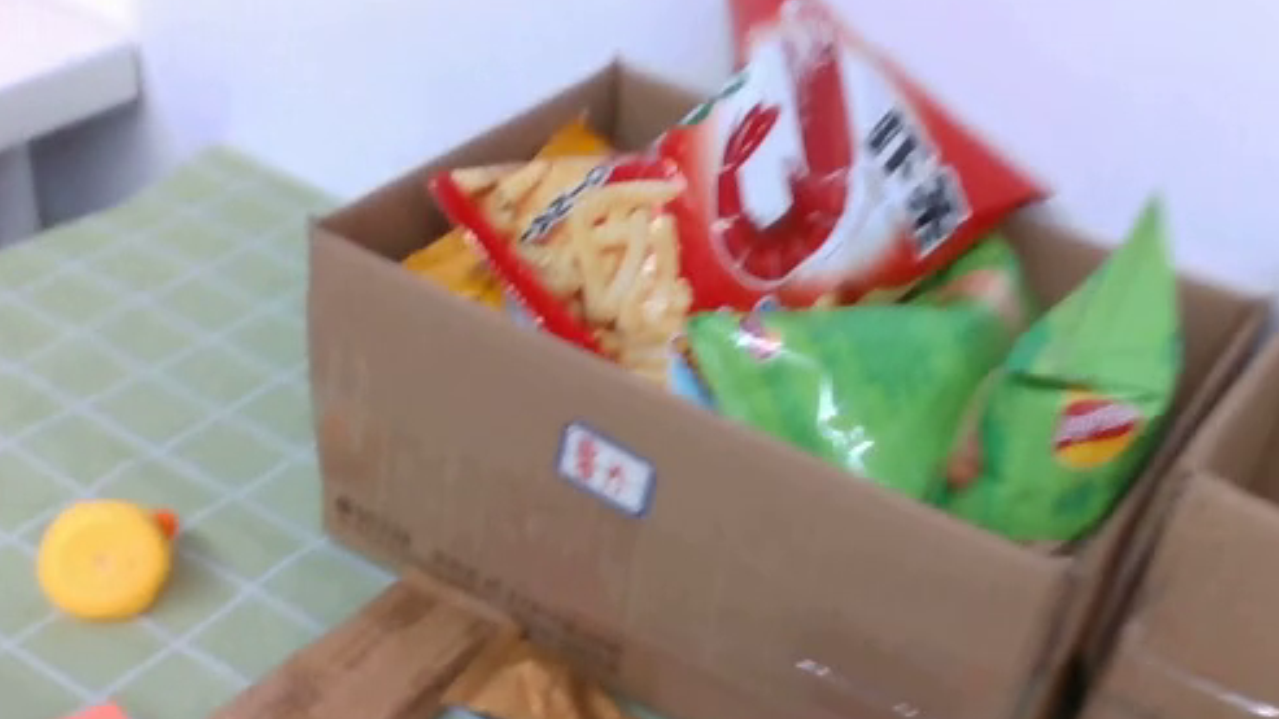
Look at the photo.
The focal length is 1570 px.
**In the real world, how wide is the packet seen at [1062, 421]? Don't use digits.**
five centimetres

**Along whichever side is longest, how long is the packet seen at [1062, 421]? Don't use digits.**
eleven centimetres

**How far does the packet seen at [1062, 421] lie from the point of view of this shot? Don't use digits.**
forty-seven centimetres

